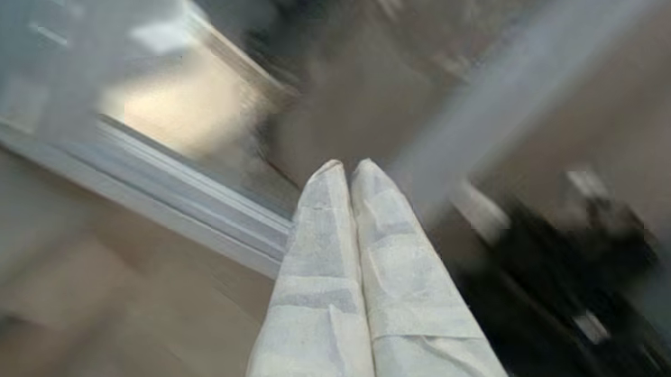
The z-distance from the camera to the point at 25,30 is 485 mm.
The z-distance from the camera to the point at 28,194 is 541 mm.
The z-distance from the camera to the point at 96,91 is 514 mm.
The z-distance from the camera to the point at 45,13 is 474 mm.
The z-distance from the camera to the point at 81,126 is 531 mm.
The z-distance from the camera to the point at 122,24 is 485 mm.
